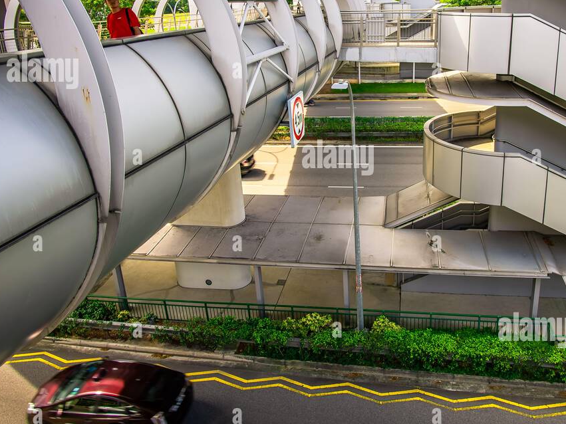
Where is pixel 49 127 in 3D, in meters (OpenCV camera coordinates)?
(-2.11, -0.77, 5.10)

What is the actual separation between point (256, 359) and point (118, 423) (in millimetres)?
4274

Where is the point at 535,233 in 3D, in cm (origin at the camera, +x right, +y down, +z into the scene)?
(822, 71, 1679)

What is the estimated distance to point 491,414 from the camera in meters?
13.5

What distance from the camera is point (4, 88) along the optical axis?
4985mm

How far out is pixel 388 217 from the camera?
1843cm

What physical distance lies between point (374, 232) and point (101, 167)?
13276mm

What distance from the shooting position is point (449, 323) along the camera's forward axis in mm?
16270

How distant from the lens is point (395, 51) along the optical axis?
17.8 metres

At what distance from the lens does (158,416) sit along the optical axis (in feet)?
43.5

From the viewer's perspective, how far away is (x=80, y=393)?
1357 centimetres

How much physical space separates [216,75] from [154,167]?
8.56 ft

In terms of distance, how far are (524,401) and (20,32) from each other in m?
19.3

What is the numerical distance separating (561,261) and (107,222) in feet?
45.1

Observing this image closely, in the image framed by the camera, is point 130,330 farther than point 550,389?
Yes

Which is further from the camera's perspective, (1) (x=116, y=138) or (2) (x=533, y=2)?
(2) (x=533, y=2)

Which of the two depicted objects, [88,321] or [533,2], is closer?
[533,2]

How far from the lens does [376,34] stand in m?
20.1

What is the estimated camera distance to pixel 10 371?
16.7 metres

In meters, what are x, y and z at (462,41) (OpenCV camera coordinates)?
(4.85, -4.62, 13.93)

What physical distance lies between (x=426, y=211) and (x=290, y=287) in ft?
18.9

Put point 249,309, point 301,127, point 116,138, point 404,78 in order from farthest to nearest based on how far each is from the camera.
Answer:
point 404,78
point 249,309
point 301,127
point 116,138

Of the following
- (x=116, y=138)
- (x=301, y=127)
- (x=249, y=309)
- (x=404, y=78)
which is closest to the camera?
(x=116, y=138)
